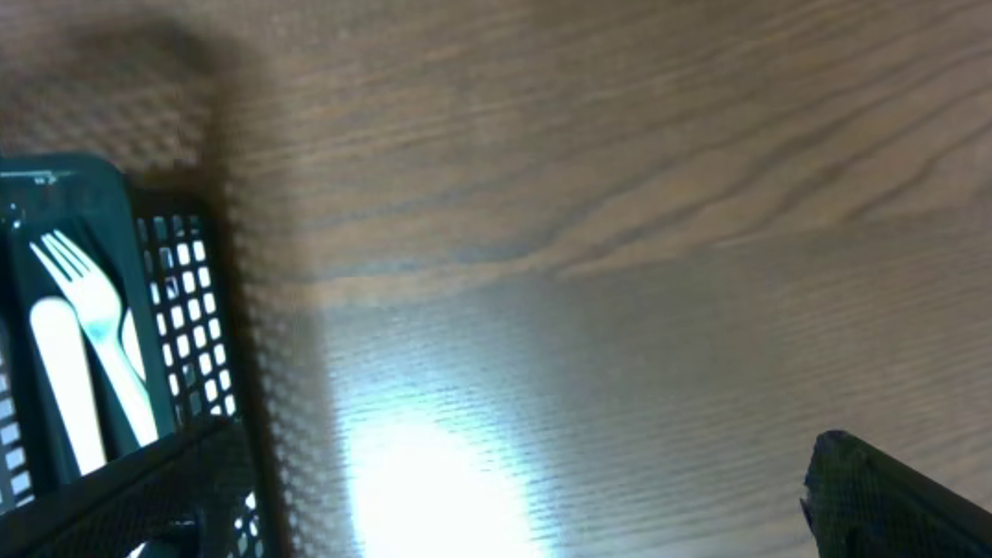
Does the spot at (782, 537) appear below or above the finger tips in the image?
Below.

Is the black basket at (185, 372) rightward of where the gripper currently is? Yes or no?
No.

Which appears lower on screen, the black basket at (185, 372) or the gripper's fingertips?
The gripper's fingertips.

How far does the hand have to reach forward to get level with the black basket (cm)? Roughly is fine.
13 cm.

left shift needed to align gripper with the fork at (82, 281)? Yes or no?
Yes.

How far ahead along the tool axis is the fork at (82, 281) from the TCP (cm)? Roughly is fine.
18 cm.

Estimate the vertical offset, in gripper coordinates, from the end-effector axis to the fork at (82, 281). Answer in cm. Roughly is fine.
6 cm down.

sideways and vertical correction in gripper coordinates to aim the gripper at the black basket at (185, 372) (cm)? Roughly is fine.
14 cm left, 7 cm down.

